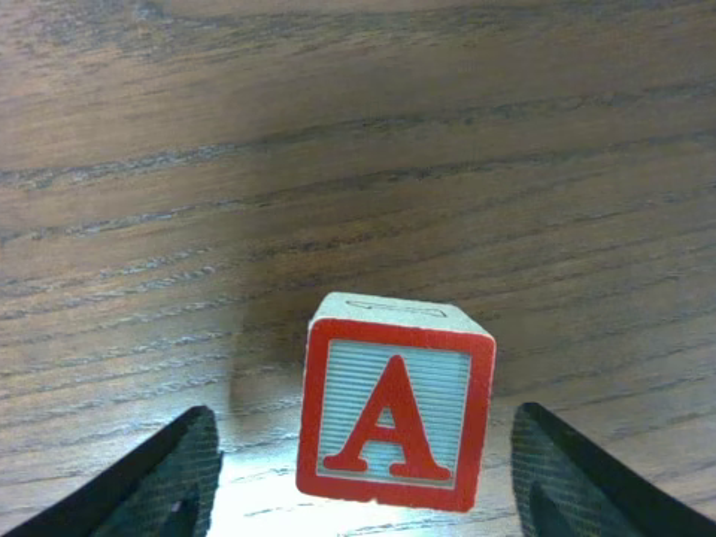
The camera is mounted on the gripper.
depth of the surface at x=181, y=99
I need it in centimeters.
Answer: about 10.2cm
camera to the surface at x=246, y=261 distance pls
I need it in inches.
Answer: about 4.1in
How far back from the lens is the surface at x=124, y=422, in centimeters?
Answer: about 10.8cm
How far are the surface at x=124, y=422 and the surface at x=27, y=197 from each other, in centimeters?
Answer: about 5.4cm
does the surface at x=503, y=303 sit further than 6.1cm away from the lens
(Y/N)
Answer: Y
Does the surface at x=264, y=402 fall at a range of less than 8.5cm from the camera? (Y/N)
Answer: N
